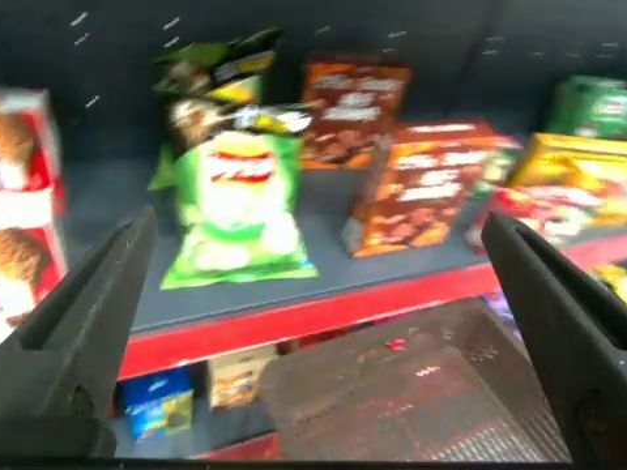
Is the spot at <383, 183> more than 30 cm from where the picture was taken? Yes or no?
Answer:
Yes.
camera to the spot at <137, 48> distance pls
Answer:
50.6 cm.
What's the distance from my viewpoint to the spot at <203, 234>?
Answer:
44.7 cm.
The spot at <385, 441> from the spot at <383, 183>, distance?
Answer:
33.1 cm.
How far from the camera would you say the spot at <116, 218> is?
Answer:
51.3 cm.
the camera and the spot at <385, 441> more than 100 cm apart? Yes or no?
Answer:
No.
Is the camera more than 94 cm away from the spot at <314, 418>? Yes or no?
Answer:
No.
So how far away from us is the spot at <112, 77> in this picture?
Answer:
51.7 cm.
